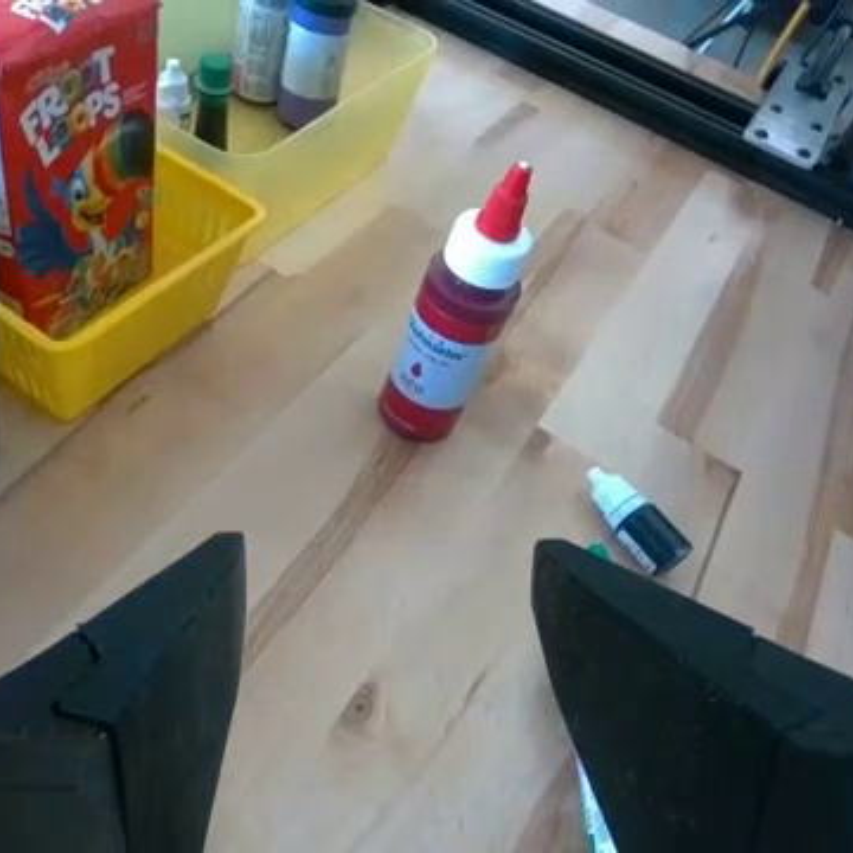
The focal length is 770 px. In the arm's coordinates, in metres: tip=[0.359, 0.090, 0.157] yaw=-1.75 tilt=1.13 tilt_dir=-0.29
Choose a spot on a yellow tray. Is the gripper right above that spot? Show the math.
Yellow tray: pixel (65, 370)
Spot straight below the gripper: below the picture
Gap right in the picture ≈ -0.076 m
Gap up in the picture ≈ 0.129 m
Picture right, in the arm's axes = (cos(yaw), sin(yaw)) = (cos(-1.75), sin(-1.75)) = (-0.178, -0.984)
Picture up, in the arm's axes = (-sin(yaw), cos(yaw)) = (0.984, -0.178)
Move = gap right × picture right + gap up × picture up = -0.076 × (-0.178, -0.984) + 0.129 × (0.984, -0.178) = (0.140, 0.052) m
Goal = tip + move = (0.359, 0.090) + (0.140, 0.052) = (0.499, 0.142) m
Distance to move = √(0.140² + 0.052²) = 0.149 m
Lined up (within 0.02 m)? 0.149 ≥ 0.02, so no
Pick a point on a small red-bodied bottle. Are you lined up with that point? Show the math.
Small red-bodied bottle: pixel (470, 287)
Spot straight below the gripper: below the picture
Gap right in the picture ≈ 0.052 m
Gap up in the picture ≈ 0.153 m
Picture right, in the arm's axes = (cos(yaw), sin(yaw)) = (cos(-1.75), sin(-1.75)) = (-0.178, -0.984)
Picture up, in the arm's axes = (-sin(yaw), cos(yaw)) = (0.984, -0.178)
Move = gap right × picture right + gap up × picture up = 0.052 × (-0.178, -0.984) + 0.153 × (0.984, -0.178) = (0.141, -0.078) m
Goal = tip + move = (0.359, 0.090) + (0.141, -0.078) = (0.500, 0.012) m
Distance to move = √(0.141² + (-0.078)²) = 0.161 m
Lined up (within 0.02 m)? 0.161 ≥ 0.02, so no
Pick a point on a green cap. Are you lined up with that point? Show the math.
Green cap: pixel (212, 81)
Spot straight below the gripper: below the picture
Gap right in the picture ≈ -0.049 m
Gap up in the picture ≈ 0.301 m
Picture right, in the arm's axes = (cos(yaw), sin(yaw)) = (cos(-1.75), sin(-1.75)) = (-0.178, -0.984)
Picture up, in the arm's axes = (-sin(yaw), cos(yaw)) = (0.984, -0.178)
Move = gap right × picture right + gap up × picture up = -0.049 × (-0.178, -0.984) + 0.301 × (0.984, -0.178) = (0.305, -0.005) m
Goal = tip + move = (0.359, 0.090) + (0.305, -0.005) = (0.664, 0.085) m
Distance to move = √(0.305² + (-0.005)²) = 0.305 m
Lined up (within 0.02 m)? 0.305 ≥ 0.02, so no
